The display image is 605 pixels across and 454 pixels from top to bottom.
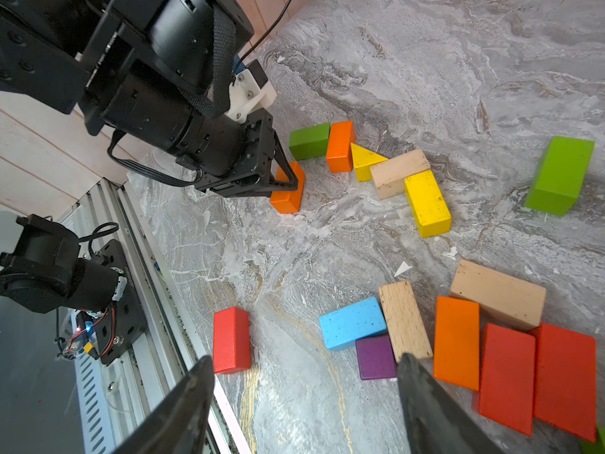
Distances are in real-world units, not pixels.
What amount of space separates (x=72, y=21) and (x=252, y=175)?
15.5cm

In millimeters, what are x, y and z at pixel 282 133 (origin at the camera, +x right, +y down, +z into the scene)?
(-33, -147, 435)

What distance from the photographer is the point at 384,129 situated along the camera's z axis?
35.7 centimetres

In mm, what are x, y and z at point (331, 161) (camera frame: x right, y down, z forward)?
(38, -80, 336)

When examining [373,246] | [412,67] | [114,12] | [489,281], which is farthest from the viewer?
[412,67]

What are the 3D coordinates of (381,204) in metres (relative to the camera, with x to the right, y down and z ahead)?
(0.095, -0.026, 0.309)

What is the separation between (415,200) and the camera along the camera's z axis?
0.867 feet

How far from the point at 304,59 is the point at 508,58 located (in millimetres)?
339

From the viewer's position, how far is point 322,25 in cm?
54.4

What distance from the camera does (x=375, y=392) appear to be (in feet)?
0.76

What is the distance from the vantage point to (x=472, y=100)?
0.32m

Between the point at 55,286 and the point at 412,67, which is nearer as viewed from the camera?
the point at 55,286

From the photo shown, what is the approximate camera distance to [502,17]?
14.40 inches

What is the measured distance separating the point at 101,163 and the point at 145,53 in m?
0.53

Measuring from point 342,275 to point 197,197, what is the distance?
0.29 meters

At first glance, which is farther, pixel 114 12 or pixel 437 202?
pixel 437 202

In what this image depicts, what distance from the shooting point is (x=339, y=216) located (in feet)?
1.06

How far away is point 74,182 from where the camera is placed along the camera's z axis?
0.57 metres

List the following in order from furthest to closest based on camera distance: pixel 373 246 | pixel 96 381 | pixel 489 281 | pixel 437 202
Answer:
1. pixel 96 381
2. pixel 373 246
3. pixel 437 202
4. pixel 489 281

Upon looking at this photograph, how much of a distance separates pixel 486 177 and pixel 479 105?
0.10 m

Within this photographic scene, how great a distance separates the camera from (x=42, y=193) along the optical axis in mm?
553

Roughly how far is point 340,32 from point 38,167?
2.155 feet

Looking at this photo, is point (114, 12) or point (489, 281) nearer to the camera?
point (114, 12)
